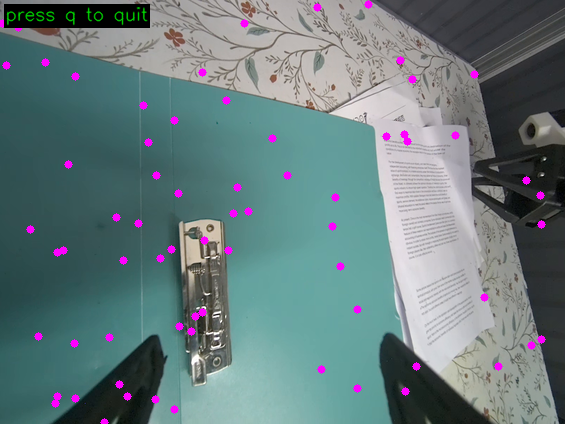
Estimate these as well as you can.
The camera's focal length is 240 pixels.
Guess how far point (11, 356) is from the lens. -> 11.2 cm
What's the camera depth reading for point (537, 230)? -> 52.6 cm
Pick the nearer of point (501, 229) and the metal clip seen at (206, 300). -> the metal clip seen at (206, 300)
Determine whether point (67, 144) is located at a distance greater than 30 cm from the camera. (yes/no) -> no
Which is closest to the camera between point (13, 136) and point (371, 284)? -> point (13, 136)
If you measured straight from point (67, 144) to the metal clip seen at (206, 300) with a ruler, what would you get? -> 12.7 cm
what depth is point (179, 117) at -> 17.9 cm
